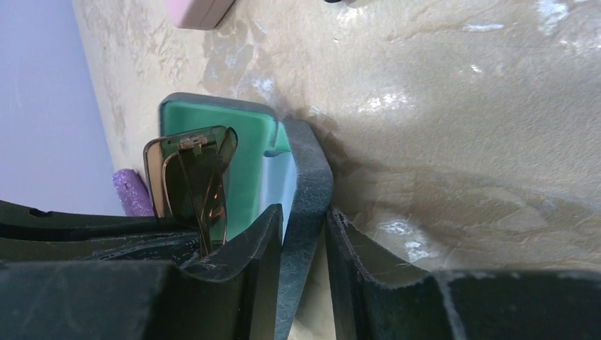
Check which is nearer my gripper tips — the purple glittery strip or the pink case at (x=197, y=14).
pink case

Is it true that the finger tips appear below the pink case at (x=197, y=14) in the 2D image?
yes

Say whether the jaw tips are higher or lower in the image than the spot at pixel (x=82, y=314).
higher

